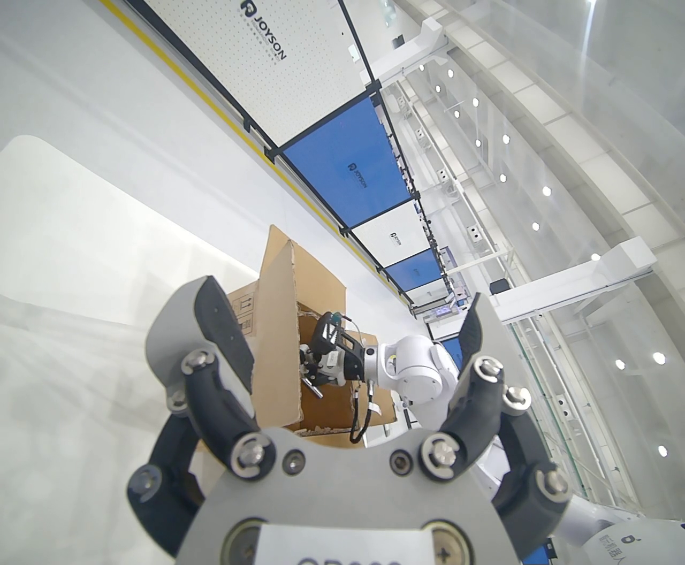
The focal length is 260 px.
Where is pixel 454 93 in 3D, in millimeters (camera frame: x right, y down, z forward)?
(2879, -5138, 6699)

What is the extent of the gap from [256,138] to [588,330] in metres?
8.311

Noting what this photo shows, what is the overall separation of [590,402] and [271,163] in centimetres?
877.7

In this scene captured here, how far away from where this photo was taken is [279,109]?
2096mm

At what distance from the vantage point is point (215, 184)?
5.266 ft

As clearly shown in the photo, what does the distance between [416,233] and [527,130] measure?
4467mm

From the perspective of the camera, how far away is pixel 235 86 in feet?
6.181

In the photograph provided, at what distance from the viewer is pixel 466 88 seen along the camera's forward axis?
6.513 metres

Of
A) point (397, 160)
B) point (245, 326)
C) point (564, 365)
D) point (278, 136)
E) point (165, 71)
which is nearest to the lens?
point (245, 326)

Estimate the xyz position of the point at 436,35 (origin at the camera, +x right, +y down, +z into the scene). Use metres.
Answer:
(2.027, -5.703, 5.502)

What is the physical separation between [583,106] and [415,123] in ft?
12.674

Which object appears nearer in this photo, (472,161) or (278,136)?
(278,136)

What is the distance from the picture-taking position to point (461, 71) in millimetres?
6520

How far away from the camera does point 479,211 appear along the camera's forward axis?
715.1cm

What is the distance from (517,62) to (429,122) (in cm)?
245.6

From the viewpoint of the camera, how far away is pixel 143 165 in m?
1.173

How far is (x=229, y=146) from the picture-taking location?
6.196 ft

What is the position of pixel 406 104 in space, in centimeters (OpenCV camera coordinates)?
(166.1, -506.7, 709.0)

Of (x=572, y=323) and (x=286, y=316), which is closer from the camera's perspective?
(x=286, y=316)

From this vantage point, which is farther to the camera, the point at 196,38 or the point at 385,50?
the point at 385,50

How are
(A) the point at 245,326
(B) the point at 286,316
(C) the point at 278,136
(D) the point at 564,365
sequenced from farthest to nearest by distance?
(D) the point at 564,365, (C) the point at 278,136, (A) the point at 245,326, (B) the point at 286,316

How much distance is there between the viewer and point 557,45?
4.375 m

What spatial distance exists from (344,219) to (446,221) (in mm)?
4666
